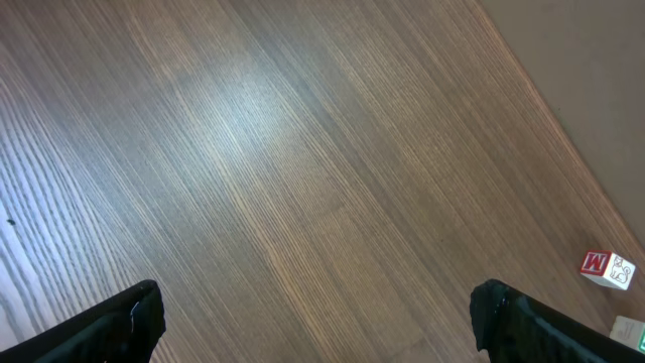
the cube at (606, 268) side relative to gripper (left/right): Right.
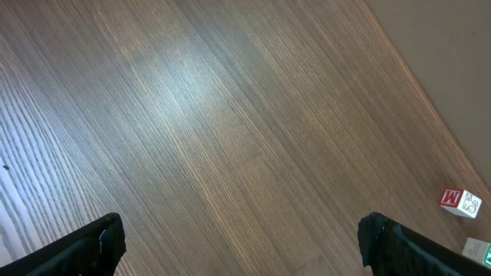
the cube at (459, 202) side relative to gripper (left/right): Right.
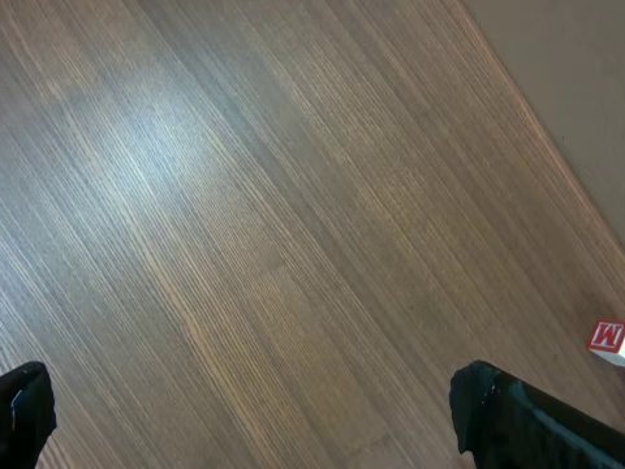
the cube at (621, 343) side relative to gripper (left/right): Right.
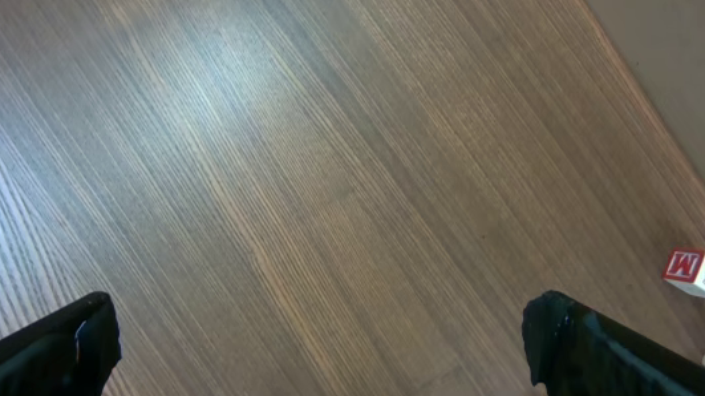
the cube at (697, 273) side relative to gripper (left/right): Right.
